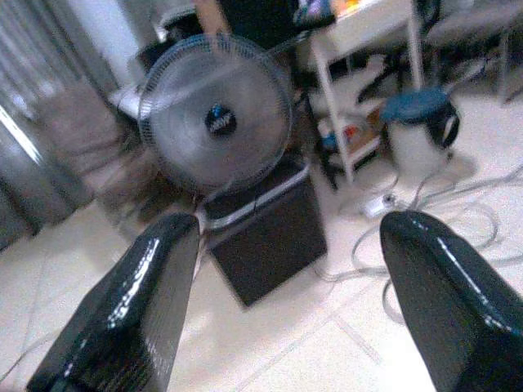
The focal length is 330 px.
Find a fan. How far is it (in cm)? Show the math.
Position in the image: (215, 116)
Opposite edges: (215, 36), (215, 191)
Apparent span = 191 - 36 = 155 px
Physical span ≈ 44.3 cm
Depth = focal length · physical span / apparent span = 330 · 44.3 / 155 = 94.3 cm
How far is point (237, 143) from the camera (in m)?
0.978
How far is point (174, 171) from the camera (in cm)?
98.2
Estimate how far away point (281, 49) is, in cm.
110.9
